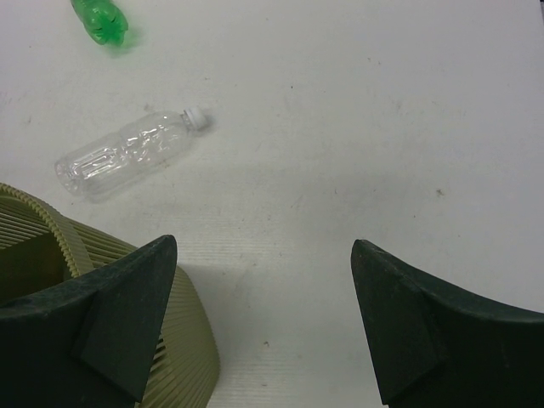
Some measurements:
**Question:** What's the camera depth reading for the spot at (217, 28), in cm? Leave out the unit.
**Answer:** 54.6

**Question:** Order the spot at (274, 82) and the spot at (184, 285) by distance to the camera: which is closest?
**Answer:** spot at (184, 285)

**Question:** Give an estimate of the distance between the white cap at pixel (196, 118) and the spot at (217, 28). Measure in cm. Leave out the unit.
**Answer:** 18.5

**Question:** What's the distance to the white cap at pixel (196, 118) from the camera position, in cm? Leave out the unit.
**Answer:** 47.0

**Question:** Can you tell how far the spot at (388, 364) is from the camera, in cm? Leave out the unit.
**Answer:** 10.4

